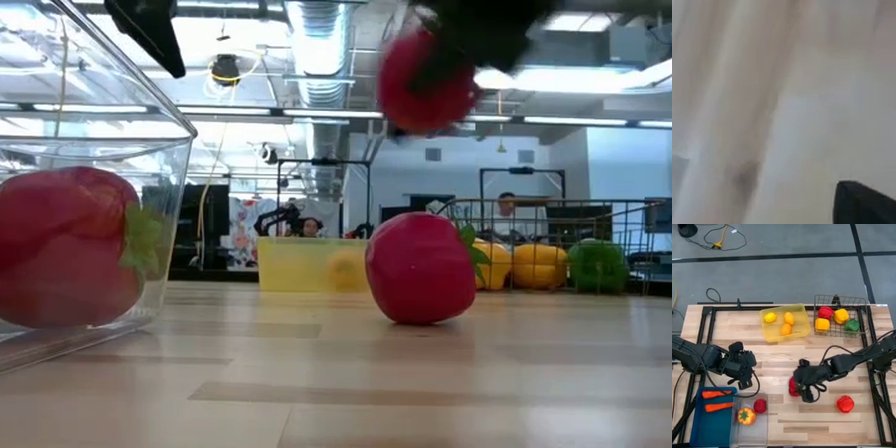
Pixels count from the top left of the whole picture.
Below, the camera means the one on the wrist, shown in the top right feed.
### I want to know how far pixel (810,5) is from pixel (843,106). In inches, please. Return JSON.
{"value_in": 2.7}

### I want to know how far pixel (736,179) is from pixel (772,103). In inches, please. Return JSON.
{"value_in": 2.1}

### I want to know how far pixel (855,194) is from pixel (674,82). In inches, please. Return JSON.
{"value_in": 9.1}

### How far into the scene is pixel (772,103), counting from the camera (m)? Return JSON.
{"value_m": 0.314}

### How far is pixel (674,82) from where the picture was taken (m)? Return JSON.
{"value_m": 0.314}

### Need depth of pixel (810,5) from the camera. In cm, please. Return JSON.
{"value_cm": 32.7}

